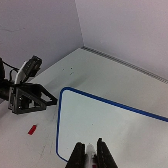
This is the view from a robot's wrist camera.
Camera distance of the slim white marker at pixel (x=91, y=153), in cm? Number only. 8.3
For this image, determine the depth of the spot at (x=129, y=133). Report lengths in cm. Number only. 22.0
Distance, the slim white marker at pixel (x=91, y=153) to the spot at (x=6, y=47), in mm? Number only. 600
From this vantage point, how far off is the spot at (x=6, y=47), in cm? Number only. 51.5
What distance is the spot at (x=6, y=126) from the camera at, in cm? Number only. 46.9
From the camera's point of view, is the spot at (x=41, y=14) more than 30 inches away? No
